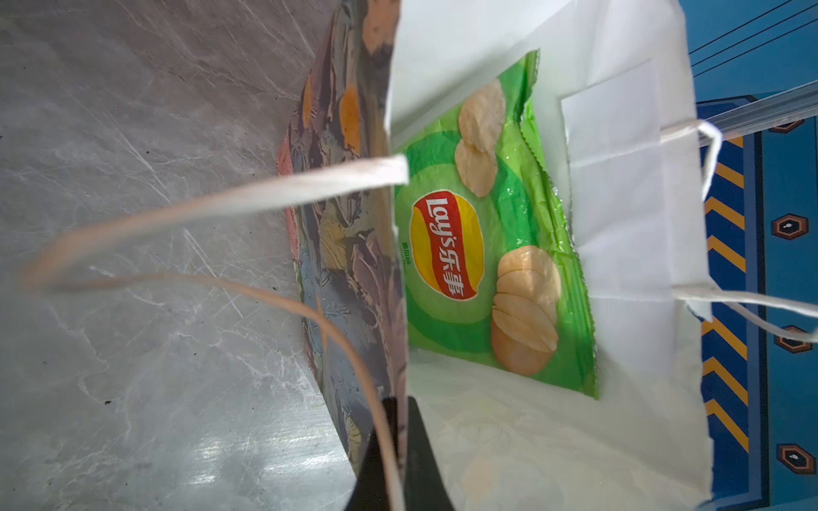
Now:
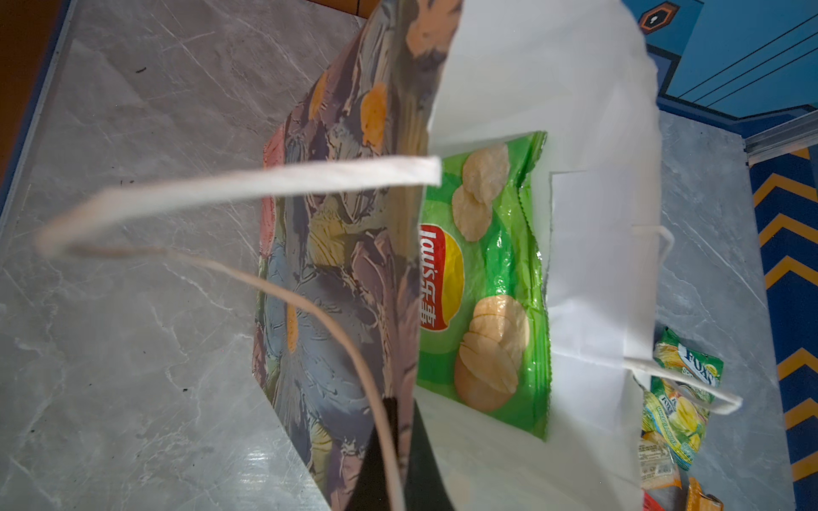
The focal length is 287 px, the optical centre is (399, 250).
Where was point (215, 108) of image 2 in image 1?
[122, 42]
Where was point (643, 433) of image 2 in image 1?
hidden
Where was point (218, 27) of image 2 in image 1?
out of view
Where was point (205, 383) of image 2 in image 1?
[135, 392]
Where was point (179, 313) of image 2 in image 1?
[91, 311]
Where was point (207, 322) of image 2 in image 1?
[131, 321]
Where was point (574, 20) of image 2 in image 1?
out of view
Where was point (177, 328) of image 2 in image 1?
[91, 330]
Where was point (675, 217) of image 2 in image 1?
hidden
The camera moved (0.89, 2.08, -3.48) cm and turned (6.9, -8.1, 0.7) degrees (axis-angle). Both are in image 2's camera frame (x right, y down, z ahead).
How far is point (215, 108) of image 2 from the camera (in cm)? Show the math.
Match in image 1: (122, 42)
Lens distortion: small, but non-square pixels can throw off triangulation
Depth: about 34.9 cm
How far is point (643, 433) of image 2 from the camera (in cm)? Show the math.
Match in image 1: hidden, so can't triangulate
Depth: about 40.8 cm
